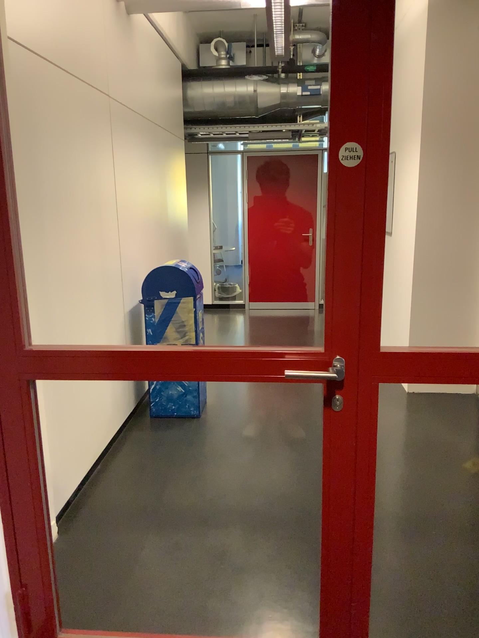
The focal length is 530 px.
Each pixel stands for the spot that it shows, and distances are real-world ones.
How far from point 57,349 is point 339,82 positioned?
1.06 metres

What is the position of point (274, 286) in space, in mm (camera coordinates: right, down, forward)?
(203, -183, 3176)

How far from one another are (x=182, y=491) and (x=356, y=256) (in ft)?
6.21

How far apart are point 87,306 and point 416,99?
2.94 metres

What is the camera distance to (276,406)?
393 centimetres

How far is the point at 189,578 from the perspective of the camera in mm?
2158

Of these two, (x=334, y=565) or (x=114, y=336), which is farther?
(x=114, y=336)

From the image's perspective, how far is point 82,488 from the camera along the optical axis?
9.37 ft

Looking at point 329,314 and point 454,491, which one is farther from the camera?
point 454,491

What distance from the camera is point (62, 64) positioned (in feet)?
8.46

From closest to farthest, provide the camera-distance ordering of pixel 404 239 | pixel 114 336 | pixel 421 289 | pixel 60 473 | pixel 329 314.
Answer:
1. pixel 329 314
2. pixel 60 473
3. pixel 114 336
4. pixel 421 289
5. pixel 404 239

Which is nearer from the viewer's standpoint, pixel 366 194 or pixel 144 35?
pixel 366 194

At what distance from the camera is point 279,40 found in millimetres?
3717

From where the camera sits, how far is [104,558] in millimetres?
2283

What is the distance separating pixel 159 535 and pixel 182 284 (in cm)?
171

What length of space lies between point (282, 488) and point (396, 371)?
5.24ft

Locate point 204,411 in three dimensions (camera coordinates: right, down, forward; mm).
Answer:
(-263, 688, 3877)

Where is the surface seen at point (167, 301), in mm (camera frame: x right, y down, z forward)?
(-505, -107, 3654)

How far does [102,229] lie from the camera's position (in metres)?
3.14

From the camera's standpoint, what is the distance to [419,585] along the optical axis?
210 centimetres

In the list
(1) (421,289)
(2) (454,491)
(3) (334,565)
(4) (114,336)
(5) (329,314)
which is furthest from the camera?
(1) (421,289)

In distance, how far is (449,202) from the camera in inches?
152

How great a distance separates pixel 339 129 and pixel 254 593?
1.73 metres
